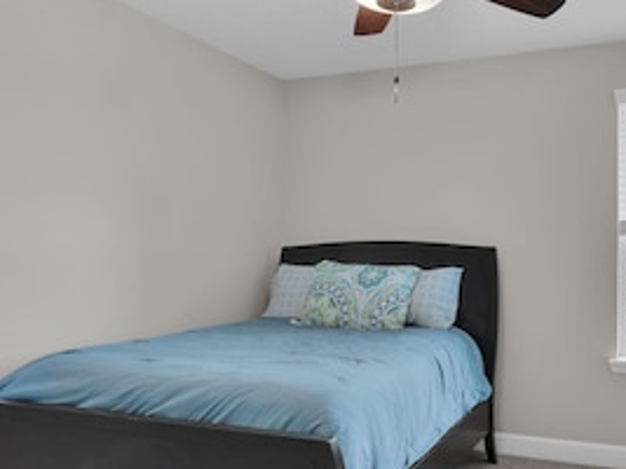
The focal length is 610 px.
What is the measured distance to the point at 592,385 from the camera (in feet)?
10.6

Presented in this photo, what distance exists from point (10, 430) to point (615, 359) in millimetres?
2824

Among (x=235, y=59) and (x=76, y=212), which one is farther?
(x=235, y=59)

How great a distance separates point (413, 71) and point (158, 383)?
2576 millimetres

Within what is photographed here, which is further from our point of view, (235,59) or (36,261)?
(235,59)

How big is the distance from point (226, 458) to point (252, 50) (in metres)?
2.59

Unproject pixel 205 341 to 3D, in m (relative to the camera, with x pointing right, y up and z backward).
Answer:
(-0.47, -0.50, -2.95)

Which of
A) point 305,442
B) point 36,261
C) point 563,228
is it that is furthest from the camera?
point 563,228

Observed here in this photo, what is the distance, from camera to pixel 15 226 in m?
2.73

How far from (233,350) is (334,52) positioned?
193 cm

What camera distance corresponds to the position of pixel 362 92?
13.3ft

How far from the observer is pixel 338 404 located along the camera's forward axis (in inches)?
72.0

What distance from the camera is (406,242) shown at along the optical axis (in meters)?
3.80

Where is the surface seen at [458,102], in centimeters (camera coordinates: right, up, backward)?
(91, 81, -368)

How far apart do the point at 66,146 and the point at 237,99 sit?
1269 mm

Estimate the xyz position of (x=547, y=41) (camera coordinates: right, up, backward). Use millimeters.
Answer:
(1324, 1082, -3287)

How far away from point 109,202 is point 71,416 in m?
1.26

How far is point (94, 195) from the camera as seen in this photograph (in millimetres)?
3060

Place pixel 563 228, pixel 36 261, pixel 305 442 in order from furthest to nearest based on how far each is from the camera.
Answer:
pixel 563 228 → pixel 36 261 → pixel 305 442

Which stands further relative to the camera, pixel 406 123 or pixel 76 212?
pixel 406 123

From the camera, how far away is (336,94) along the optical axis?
4.15 meters

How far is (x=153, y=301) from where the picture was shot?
337 centimetres

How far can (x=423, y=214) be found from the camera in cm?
378
